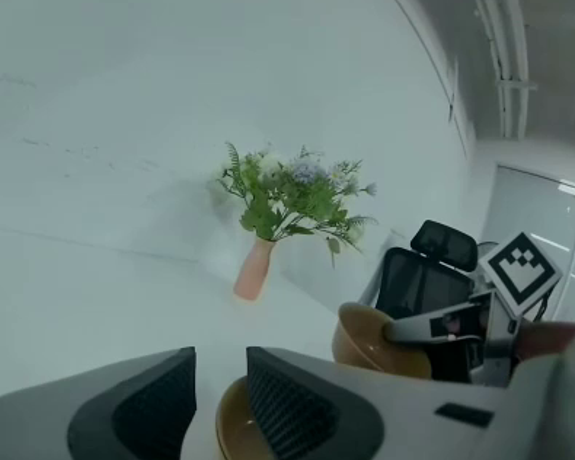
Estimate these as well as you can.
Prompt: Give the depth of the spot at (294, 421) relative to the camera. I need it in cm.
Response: 6.7 cm

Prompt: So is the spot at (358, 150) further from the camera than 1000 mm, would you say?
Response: nope

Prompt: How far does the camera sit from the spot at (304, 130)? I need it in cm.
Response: 62.4 cm

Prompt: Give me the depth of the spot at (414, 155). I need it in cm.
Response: 114.8 cm

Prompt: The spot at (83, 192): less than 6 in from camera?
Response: nope

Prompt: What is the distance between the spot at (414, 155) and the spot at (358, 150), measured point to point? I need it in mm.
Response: 550 mm

